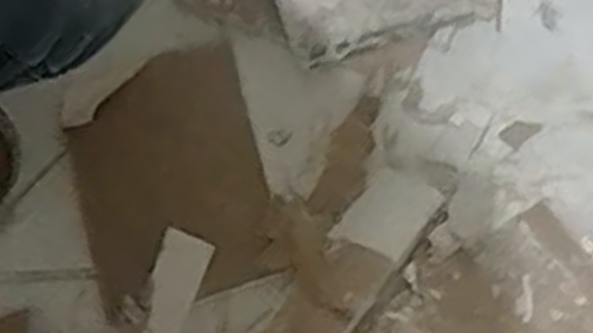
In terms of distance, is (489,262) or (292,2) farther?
(292,2)

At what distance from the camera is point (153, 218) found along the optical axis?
0.570m

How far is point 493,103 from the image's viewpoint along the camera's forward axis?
579 mm

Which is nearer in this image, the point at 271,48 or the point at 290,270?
the point at 290,270

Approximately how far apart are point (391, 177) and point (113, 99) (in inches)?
6.99

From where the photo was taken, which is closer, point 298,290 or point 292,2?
point 298,290

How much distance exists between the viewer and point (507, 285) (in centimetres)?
53.6

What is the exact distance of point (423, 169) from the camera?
22.24 inches

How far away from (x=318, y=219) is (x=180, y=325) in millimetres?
96

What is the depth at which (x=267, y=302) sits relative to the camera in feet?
1.783

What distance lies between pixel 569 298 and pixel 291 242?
0.514 ft

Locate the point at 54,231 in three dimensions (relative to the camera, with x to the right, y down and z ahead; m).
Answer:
(-0.141, 0.038, 0.586)

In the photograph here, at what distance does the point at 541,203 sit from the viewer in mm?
554

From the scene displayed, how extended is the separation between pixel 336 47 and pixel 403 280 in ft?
0.481

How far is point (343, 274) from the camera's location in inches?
21.41

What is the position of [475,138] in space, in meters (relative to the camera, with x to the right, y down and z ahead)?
(0.106, -0.017, 0.571)

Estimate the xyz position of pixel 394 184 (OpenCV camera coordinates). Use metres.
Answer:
(0.056, 0.011, 0.564)

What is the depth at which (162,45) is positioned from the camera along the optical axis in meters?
0.612

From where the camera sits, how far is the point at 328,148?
0.577m

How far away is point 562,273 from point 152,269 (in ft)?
0.746

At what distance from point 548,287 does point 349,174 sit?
0.130 m
